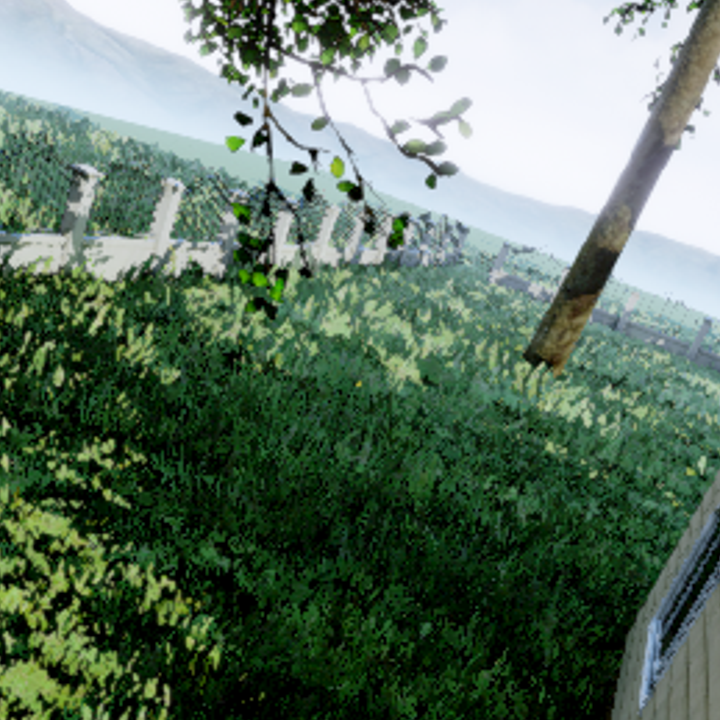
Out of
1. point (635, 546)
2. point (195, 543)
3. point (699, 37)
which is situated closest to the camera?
point (195, 543)

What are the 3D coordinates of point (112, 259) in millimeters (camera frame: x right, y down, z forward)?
(-5280, -2049, 18729)

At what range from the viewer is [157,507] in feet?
30.2

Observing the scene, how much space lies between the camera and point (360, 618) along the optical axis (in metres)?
8.57

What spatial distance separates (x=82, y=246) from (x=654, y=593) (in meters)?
12.7

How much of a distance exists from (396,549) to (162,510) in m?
2.78

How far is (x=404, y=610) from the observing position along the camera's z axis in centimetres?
914

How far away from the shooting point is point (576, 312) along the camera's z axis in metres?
24.4

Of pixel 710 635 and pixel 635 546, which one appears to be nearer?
pixel 710 635

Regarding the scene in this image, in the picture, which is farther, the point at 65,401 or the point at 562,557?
the point at 562,557

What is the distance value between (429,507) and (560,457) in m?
6.16

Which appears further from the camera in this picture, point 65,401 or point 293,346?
point 293,346

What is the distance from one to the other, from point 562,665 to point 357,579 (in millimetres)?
2357

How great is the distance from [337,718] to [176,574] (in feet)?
6.73

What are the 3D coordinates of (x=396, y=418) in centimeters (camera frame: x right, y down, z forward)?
(55, 103, 1483)

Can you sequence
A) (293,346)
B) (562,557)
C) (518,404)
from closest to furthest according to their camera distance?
(562,557)
(293,346)
(518,404)

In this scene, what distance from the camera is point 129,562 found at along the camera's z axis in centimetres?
804

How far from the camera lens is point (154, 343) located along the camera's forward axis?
14.6m

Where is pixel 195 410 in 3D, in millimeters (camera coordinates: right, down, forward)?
(-2401, 766, 12711)

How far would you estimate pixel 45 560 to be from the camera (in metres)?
7.52

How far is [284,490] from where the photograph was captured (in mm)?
10189

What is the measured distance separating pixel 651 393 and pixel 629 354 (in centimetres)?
719

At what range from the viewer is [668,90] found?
2302cm
